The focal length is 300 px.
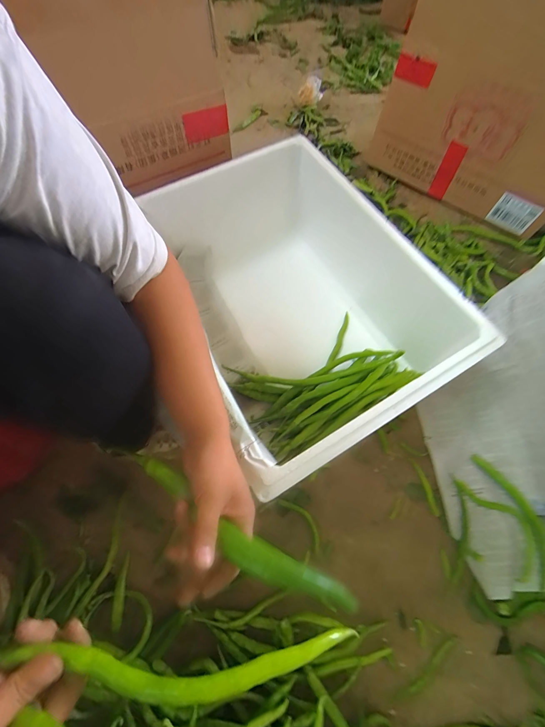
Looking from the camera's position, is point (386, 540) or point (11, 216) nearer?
point (11, 216)

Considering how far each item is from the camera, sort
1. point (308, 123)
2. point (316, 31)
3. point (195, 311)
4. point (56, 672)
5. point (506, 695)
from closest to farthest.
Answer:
point (56, 672) → point (195, 311) → point (506, 695) → point (308, 123) → point (316, 31)

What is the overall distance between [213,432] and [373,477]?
42.4cm

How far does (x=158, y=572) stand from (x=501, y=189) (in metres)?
1.20

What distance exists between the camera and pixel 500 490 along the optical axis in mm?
587

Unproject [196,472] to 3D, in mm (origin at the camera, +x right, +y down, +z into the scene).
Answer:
(-76, 108, 302)

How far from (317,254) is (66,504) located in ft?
2.44

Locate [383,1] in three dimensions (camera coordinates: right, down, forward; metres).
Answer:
(0.546, -1.782, 1.498)

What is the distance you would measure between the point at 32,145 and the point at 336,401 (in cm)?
52.0

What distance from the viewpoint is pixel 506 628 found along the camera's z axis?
51.2 centimetres

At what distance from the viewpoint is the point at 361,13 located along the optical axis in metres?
1.64

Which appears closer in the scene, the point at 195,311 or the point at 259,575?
the point at 259,575

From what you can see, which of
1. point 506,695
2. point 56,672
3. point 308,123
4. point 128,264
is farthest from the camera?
point 308,123

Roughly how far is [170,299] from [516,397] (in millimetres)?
649

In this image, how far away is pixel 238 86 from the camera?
127.2 centimetres

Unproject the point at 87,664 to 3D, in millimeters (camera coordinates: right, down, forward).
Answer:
(-138, 224, 227)

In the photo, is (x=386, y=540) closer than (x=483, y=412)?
Yes

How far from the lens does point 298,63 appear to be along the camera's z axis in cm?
136.0

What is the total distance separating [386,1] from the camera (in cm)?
147.6

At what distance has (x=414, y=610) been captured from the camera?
1.711ft

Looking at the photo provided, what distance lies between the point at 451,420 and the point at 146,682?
68.0 centimetres

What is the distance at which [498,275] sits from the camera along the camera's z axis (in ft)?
2.73

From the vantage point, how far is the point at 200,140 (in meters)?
0.62
